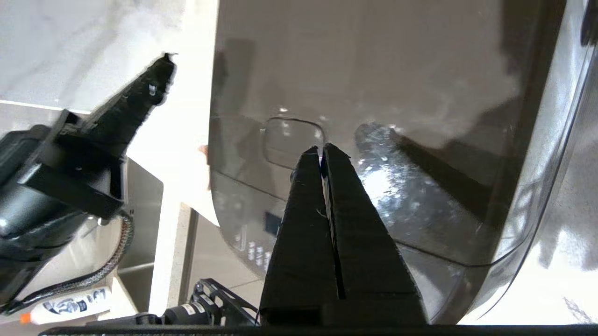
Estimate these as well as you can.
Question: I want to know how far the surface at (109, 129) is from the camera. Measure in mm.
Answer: 196 mm

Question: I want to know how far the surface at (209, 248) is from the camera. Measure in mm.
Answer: 923 mm

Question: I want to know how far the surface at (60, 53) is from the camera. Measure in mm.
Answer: 555 mm

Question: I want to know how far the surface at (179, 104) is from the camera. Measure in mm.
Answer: 718 mm

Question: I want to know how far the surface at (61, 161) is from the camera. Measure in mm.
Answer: 173 mm

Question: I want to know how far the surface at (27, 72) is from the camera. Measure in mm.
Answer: 531 mm

